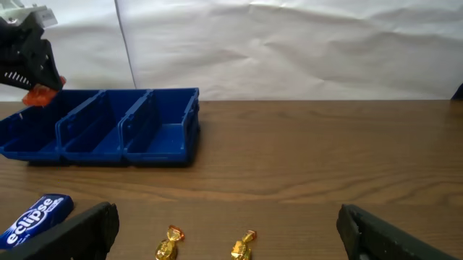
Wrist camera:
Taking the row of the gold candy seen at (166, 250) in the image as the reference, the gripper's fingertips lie above it.
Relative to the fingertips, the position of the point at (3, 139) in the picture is higher.
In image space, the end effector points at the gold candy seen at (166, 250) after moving down.
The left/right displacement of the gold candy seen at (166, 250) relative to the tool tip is 7 centimeters to the left.
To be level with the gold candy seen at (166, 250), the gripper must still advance 9 centimeters.
